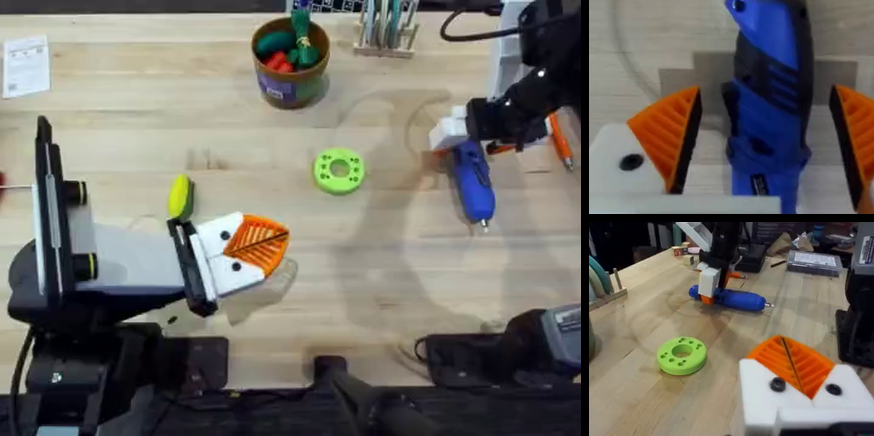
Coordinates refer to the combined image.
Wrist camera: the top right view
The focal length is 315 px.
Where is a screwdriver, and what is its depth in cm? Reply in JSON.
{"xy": [767, 87], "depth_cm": 17.4}
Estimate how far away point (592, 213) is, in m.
0.125
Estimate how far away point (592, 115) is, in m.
0.224
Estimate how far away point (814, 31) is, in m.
0.199
